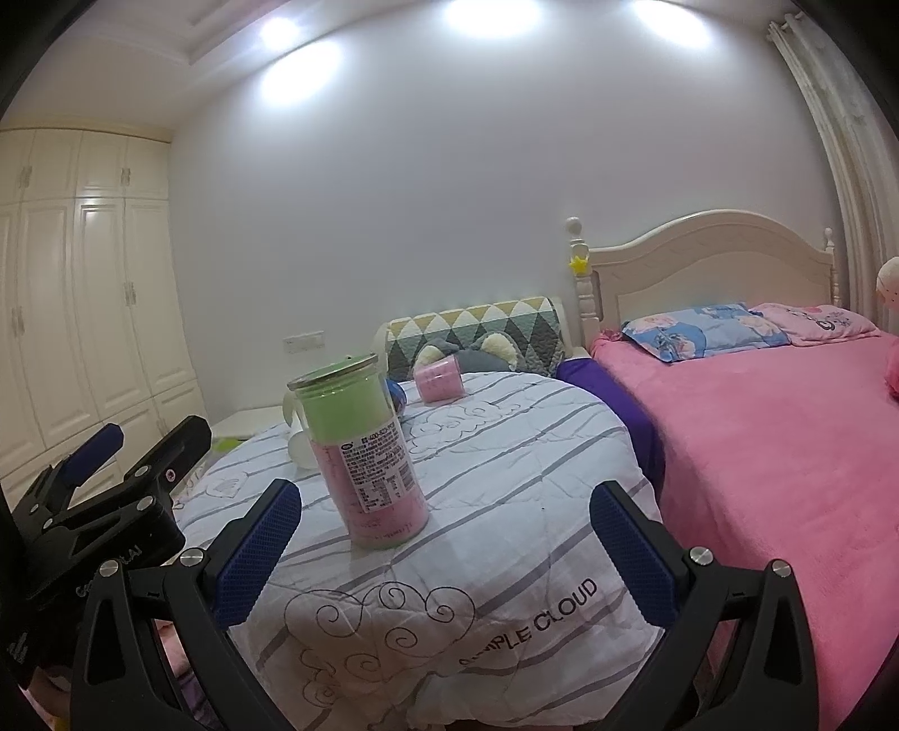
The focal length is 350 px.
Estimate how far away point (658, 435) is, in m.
0.629
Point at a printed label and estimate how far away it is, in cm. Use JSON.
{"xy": [379, 468], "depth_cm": 22.1}
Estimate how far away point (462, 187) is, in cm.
126.5
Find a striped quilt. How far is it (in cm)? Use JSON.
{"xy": [504, 615], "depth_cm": 17.5}
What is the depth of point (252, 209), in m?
1.447
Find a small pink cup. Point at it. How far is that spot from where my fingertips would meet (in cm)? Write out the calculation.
Where the fingertips would meet: at (446, 480), depth ≈ 12.9 cm
Small pink cup: at (438, 382), depth ≈ 52.8 cm
Forward = object depth − fingertip depth = 52.8 − 12.9 = 39.9 cm
Right of the fingertips ≈ -1.0 cm
Down from the fingertips ≈ -4.1 cm
Total distance = √(forward² + right² + down²) = √(39.9² + (-1.0)² + (-4.1)²) = 40.1 cm
